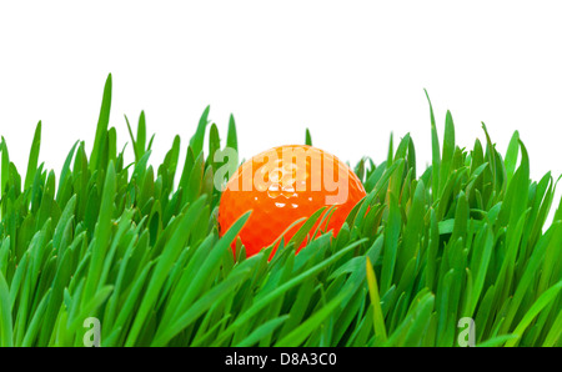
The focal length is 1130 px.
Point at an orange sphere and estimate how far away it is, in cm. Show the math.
Location: (287, 194)
Opposite edges: (219, 214), (355, 175)
Size in the image = sqrt((355 - 219)^2 + (214 - 175)^2) = 141 px
Actual size ≈ 4.1 cm
Distance from the camera = focal length * actual size / size in the image = 1130 * 4.1 / 141 = 32.9 cm
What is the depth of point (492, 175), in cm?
34.3
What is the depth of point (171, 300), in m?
0.27
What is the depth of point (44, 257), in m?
0.30
